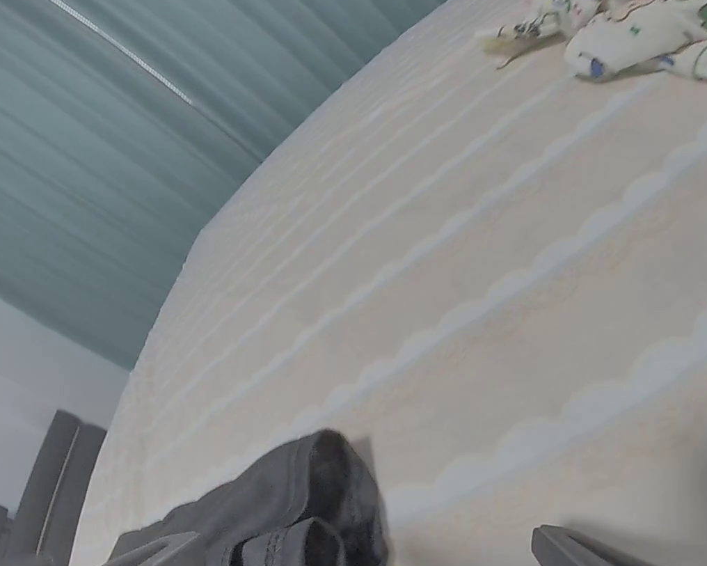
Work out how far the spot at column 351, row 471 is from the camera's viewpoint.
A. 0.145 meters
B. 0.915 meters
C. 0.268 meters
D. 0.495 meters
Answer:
A
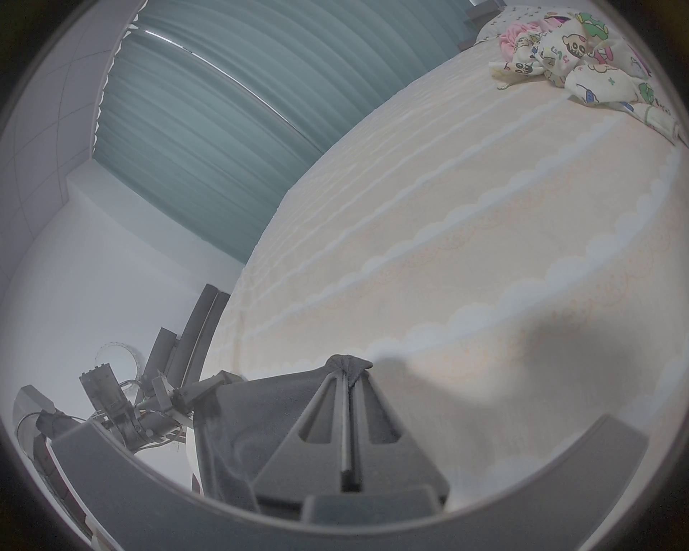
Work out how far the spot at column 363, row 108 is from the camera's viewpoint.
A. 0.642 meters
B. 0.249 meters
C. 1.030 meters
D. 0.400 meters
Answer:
C
